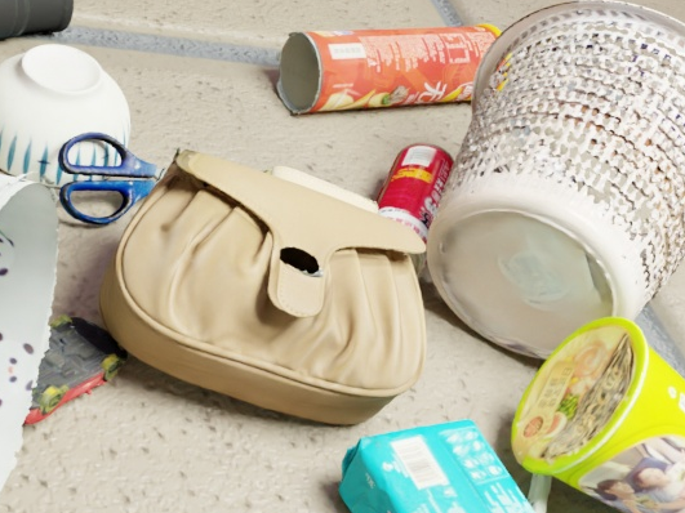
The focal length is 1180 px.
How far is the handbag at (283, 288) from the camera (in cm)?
73.9
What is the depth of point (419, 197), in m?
0.877
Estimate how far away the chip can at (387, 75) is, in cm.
104.7
